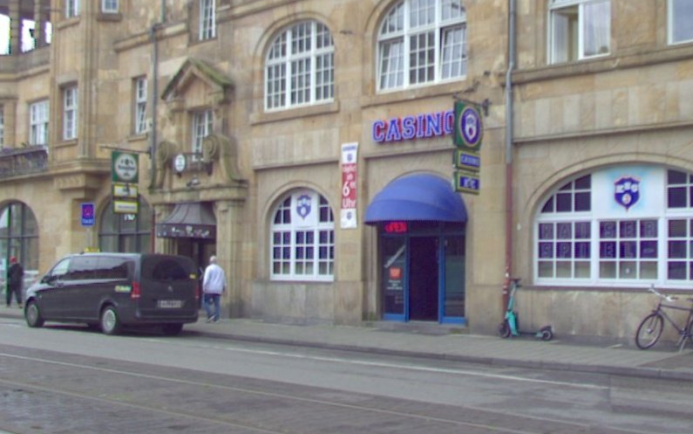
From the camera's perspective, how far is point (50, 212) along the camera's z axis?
30.5 m

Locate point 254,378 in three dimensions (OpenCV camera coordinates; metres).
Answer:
(-1.28, 2.15, 11.91)

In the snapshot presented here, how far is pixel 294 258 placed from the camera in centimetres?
2332

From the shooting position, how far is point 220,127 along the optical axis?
24.7 m

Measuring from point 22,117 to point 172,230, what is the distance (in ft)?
39.5

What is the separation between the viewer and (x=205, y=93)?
83.3 ft

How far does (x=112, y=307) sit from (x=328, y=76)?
7.81m

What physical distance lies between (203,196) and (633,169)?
1230 cm

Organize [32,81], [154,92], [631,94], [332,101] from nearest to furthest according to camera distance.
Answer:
[631,94]
[332,101]
[154,92]
[32,81]

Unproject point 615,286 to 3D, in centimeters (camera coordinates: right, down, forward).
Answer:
(532, 134, 1706)

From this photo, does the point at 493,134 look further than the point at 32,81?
No

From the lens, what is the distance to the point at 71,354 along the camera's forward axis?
50.3 ft

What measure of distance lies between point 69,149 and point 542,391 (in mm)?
21882

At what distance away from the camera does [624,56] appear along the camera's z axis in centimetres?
1668

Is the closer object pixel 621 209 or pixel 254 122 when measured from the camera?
pixel 621 209

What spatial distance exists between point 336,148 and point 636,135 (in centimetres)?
777

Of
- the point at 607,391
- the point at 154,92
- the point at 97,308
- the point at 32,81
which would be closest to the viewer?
the point at 607,391

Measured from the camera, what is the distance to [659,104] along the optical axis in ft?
53.3

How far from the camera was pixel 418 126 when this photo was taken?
19938mm

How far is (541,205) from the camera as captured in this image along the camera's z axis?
18289 millimetres

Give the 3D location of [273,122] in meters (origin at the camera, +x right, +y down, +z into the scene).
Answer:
(-1.96, -2.44, 23.44)

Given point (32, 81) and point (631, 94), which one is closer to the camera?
point (631, 94)

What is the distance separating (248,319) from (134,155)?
23.8ft
